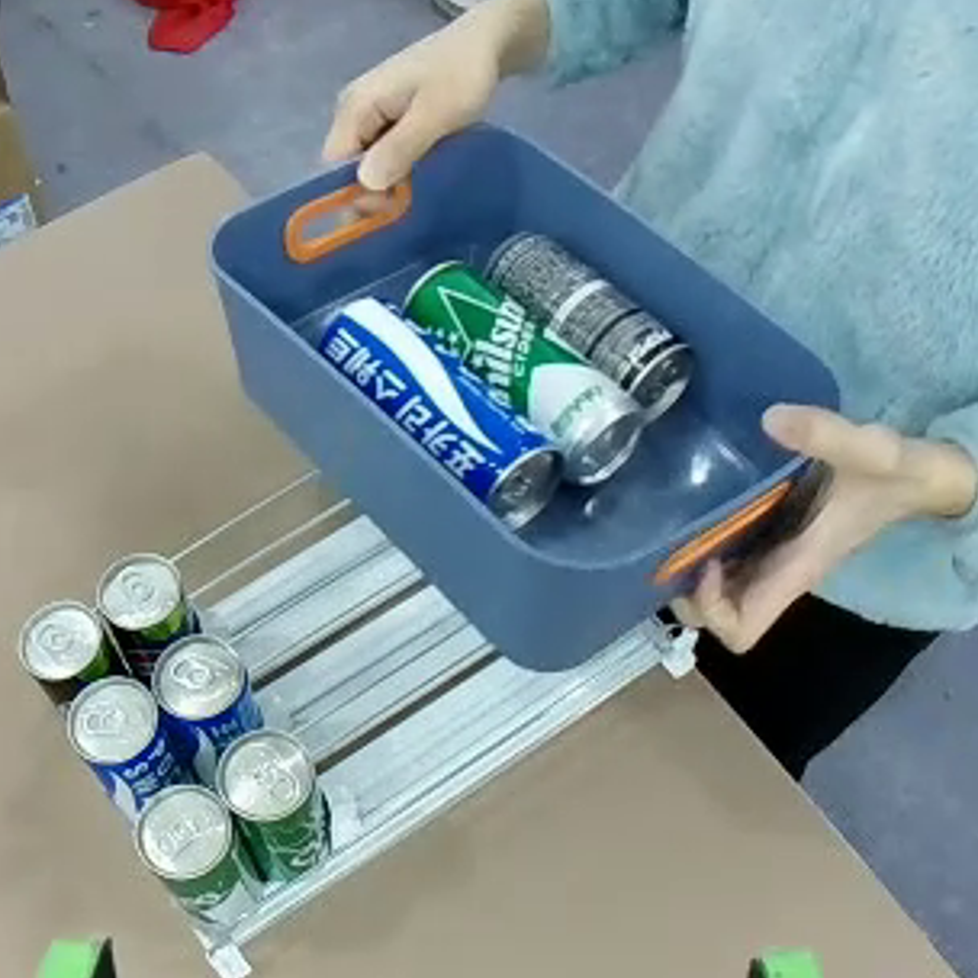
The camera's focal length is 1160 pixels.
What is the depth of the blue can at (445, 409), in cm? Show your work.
Physical size ≈ 14.2 cm
Endpoints: (338, 313), (546, 500)
Size in pixels = √((546 - 338)² + (500 - 313)²) = 280 px
Depth = focal length · physical size / size in pixels = 1160 · 14.2 / 280 = 58.8 cm
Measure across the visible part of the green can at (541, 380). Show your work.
Physical size ≈ 14.5 cm
Endpoints: (431, 270), (622, 461)
Size in pixels = √((622 - 431)² + (461 - 270)²) = 270 px
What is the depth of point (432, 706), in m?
0.770
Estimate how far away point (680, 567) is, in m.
0.522
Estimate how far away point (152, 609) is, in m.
0.669
